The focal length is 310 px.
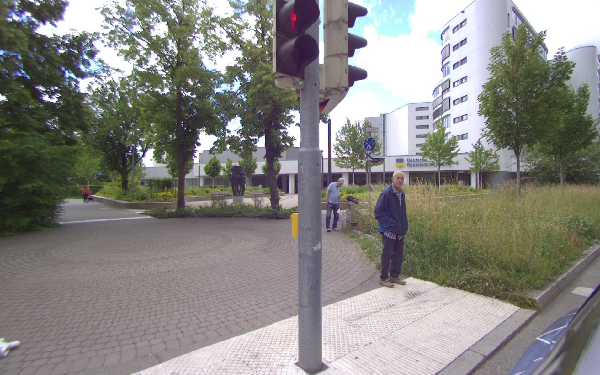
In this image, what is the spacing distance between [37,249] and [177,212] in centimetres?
708

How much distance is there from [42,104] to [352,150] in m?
21.5

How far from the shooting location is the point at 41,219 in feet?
36.4

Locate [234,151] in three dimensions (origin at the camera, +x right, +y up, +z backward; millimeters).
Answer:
(-3210, 1707, -15212)

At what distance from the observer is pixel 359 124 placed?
26944 mm

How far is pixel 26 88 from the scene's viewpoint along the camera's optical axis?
9.57 meters

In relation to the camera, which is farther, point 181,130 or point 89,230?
point 181,130

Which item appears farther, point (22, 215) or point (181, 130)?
point (181, 130)

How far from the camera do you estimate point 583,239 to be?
7.04 m

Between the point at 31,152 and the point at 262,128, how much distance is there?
25.6ft

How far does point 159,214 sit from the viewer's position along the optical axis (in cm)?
1421

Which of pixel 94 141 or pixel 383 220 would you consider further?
pixel 94 141

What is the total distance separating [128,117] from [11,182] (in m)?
14.6

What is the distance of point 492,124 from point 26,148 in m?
16.2

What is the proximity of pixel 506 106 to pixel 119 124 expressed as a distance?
23.3 meters

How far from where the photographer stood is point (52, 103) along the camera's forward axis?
1194cm

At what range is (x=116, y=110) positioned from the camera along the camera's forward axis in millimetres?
21867

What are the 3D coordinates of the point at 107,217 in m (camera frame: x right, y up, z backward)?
(-8.64, -1.30, -13.86)

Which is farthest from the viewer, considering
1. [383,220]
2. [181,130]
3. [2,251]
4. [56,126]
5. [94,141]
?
[94,141]

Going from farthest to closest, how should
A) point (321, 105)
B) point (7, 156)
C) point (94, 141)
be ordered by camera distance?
point (94, 141) → point (7, 156) → point (321, 105)

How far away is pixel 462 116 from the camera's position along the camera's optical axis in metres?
56.3

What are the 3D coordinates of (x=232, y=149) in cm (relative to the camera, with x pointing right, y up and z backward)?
(-334, 181, -1533)

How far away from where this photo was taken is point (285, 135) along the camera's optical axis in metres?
12.9
